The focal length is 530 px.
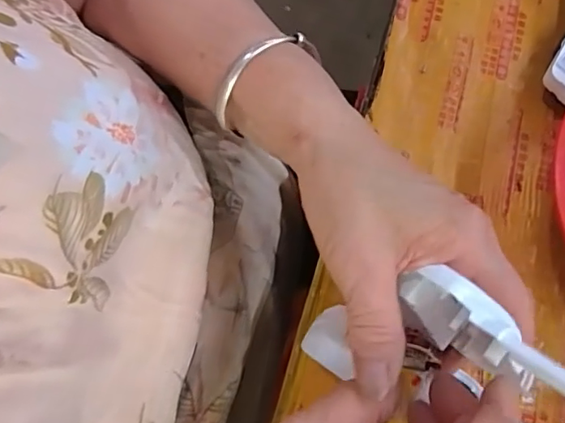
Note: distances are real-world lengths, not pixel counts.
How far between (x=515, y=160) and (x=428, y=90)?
0.078 metres

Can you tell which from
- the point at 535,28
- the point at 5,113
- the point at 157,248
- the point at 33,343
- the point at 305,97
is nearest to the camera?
the point at 5,113

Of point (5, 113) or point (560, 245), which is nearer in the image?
point (5, 113)

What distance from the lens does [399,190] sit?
21.9cm

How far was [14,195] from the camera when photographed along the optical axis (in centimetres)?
19.0

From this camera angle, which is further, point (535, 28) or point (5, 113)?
point (535, 28)

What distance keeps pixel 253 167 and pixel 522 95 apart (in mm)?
199

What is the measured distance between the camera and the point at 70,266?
0.695ft

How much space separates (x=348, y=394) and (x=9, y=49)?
182 mm

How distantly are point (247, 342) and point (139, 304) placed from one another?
10.2cm

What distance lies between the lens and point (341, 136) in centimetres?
23.2

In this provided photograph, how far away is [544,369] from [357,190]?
9.7cm

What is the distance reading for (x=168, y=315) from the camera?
26.9cm

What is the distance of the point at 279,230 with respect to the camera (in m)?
0.381

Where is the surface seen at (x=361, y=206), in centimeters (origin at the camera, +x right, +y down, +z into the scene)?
(3.4, -0.3, 21.7)

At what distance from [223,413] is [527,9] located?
34.9 cm

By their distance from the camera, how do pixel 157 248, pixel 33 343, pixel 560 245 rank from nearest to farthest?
pixel 33 343 < pixel 157 248 < pixel 560 245

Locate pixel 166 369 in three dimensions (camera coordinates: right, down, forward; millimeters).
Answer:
(-50, 70, 267)

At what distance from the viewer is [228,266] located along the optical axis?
0.331 m

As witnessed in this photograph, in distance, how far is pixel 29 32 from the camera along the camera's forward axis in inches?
7.94

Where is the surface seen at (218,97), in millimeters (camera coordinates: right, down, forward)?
(-32, -62, 284)

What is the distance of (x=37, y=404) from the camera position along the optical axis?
208 mm

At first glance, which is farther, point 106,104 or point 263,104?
point 263,104
